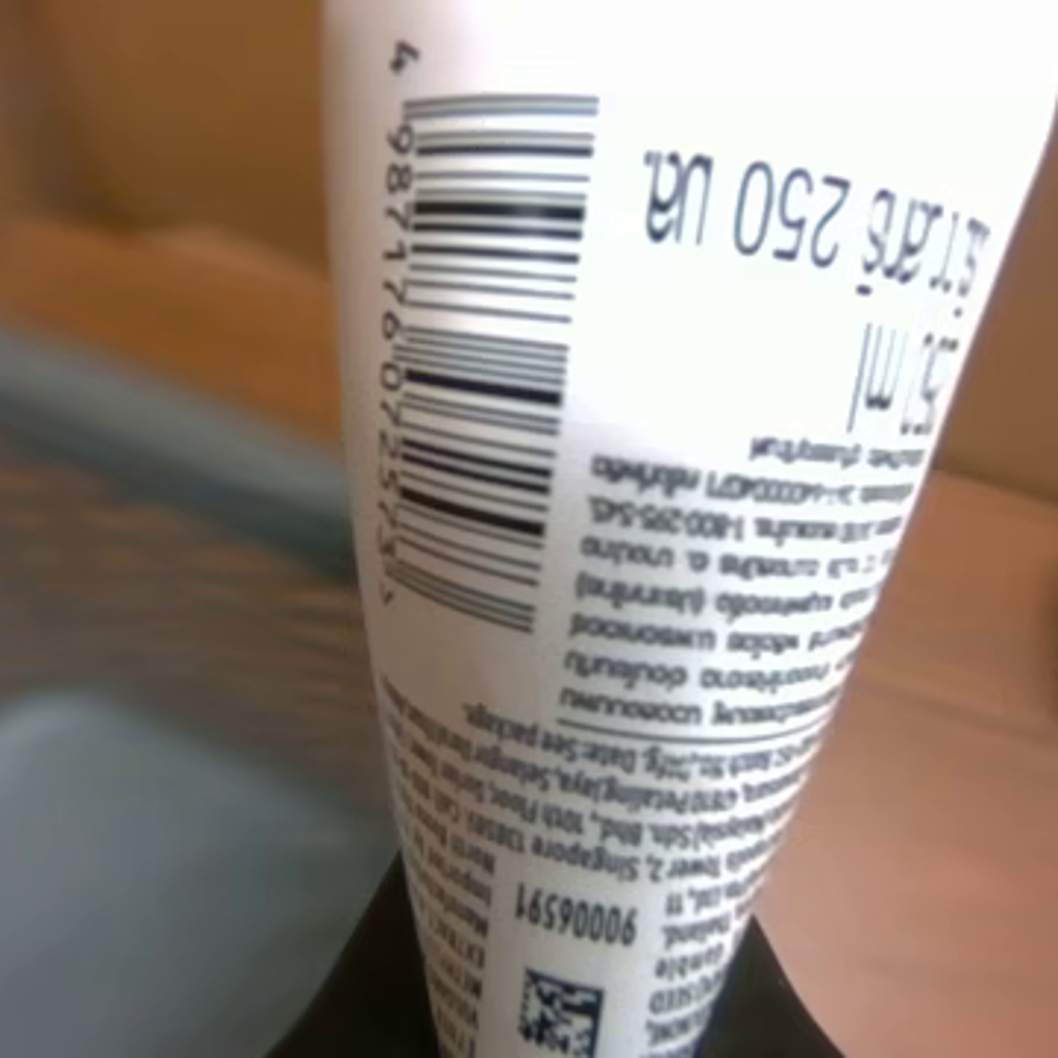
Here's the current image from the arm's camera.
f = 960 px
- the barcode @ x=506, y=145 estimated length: 1.2 inches
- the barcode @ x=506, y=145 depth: 2.1 inches
